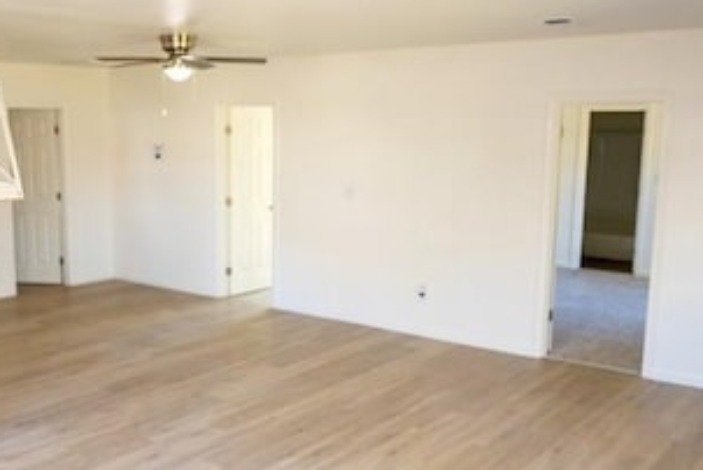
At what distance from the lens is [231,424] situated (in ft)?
15.8

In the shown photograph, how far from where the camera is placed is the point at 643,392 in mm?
5791

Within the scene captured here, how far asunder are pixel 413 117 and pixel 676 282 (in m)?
2.40

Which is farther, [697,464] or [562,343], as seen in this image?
[562,343]

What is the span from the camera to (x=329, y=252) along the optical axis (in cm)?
753

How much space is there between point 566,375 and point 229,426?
2681mm

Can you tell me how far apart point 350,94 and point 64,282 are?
3995 millimetres

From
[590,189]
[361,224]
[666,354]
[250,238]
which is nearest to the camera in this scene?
[666,354]

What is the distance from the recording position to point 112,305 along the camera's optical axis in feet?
25.6

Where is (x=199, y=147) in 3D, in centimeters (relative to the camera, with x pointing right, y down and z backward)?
(-162, -92, -824)

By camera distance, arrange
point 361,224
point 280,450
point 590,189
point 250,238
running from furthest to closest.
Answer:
point 590,189
point 250,238
point 361,224
point 280,450

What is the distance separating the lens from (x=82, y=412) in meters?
4.87

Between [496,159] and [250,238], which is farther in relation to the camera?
[250,238]

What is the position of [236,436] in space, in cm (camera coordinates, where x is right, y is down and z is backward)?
(-69, 120, -463)

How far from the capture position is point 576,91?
6129 mm

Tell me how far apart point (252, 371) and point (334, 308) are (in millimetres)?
1789

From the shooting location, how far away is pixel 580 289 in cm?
935

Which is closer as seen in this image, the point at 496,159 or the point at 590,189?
the point at 496,159

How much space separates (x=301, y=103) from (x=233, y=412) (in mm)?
3438

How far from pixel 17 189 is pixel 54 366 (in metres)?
4.08

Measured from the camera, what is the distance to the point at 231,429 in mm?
4738

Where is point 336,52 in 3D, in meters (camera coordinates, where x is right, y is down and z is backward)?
(-0.16, -1.61, -7.09)

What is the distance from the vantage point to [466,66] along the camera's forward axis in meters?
6.57
